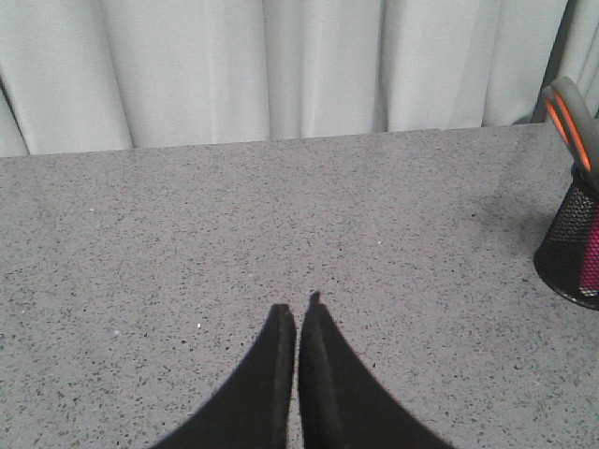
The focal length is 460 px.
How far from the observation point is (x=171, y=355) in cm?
31.2

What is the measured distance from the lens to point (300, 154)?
0.52 m

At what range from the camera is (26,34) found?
0.42 meters

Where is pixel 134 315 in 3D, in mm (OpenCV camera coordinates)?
(-120, 80, 336)

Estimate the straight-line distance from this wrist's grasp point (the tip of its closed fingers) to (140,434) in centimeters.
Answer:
20.5

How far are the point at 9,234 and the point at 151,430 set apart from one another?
0.757 feet

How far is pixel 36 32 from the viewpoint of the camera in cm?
42.6

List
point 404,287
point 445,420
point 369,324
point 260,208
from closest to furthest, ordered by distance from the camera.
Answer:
point 445,420, point 369,324, point 404,287, point 260,208

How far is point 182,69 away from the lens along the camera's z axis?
0.49m

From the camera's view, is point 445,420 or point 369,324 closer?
point 445,420

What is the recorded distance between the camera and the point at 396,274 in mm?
382

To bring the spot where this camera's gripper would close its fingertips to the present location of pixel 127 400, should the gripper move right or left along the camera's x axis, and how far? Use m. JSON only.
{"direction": "left", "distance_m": 0.105}

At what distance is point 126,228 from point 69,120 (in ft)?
0.52

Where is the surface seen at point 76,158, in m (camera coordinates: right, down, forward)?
(-0.237, -0.050, 0.494)

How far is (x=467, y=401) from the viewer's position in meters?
0.30

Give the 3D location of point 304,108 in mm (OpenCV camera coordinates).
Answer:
(6, -115, 545)

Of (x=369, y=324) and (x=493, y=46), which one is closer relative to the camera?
(x=369, y=324)

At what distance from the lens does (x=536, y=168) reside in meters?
0.53

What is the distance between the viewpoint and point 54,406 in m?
0.28

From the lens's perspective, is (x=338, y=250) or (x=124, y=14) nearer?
(x=338, y=250)

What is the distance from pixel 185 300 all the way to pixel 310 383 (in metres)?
0.28

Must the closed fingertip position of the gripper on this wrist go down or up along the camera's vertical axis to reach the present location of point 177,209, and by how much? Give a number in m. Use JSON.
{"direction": "up", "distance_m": 0.030}

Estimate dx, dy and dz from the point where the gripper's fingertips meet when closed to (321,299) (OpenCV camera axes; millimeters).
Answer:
(17, 40, 240)

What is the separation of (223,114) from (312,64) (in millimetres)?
113

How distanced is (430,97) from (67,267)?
43.4 centimetres

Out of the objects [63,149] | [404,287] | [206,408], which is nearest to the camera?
[206,408]

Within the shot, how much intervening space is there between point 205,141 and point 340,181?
0.17 m
